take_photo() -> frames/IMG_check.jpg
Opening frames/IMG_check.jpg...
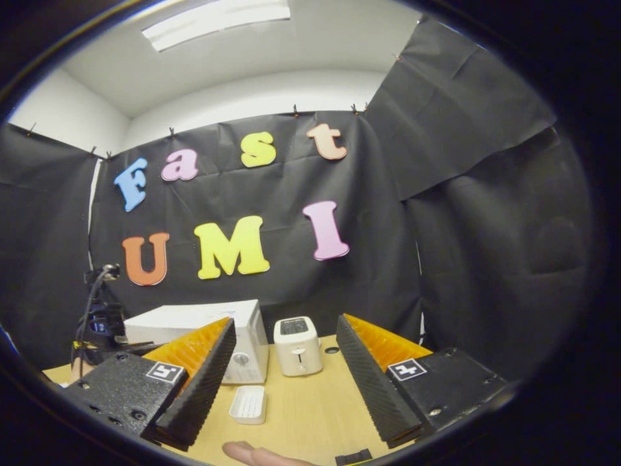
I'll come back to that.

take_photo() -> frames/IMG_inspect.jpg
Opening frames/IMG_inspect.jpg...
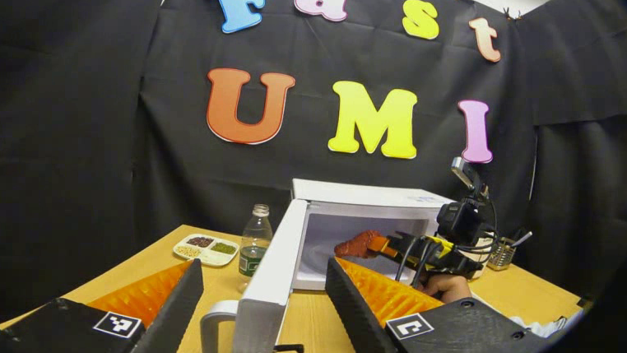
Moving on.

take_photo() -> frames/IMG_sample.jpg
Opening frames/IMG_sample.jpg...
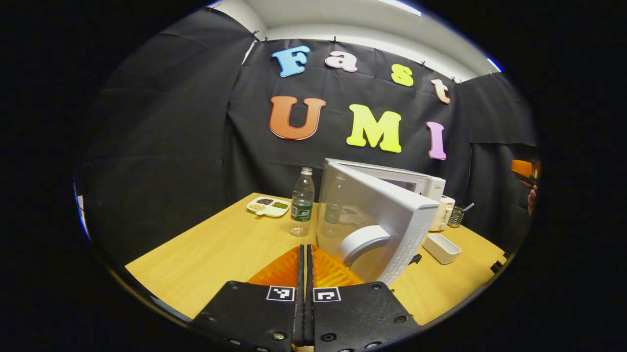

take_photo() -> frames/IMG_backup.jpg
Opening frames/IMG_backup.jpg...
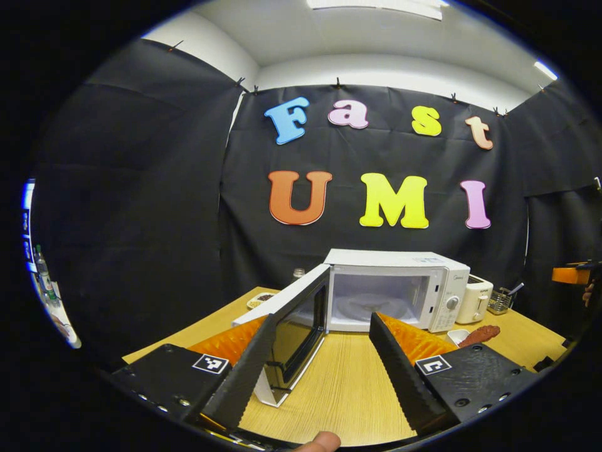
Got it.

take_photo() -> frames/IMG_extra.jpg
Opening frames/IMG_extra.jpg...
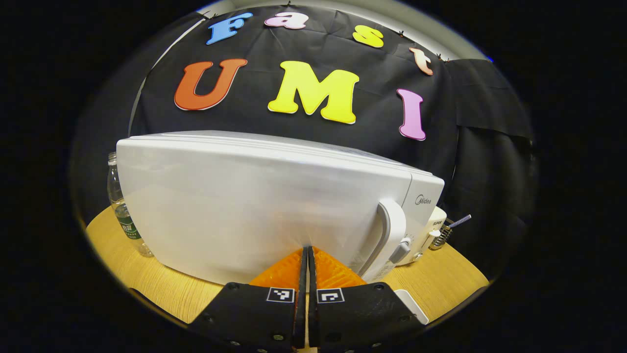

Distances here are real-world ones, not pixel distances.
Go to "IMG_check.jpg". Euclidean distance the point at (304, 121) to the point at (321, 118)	0.119 meters
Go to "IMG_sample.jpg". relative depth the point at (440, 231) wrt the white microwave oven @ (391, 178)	0.063 meters
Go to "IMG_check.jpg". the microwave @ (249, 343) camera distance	0.441 meters
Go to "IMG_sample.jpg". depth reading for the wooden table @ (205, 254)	0.250 meters
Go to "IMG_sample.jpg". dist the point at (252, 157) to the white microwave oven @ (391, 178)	0.708 meters
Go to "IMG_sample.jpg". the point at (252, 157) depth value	0.818 meters
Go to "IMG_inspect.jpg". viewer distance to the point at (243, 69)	0.851 meters
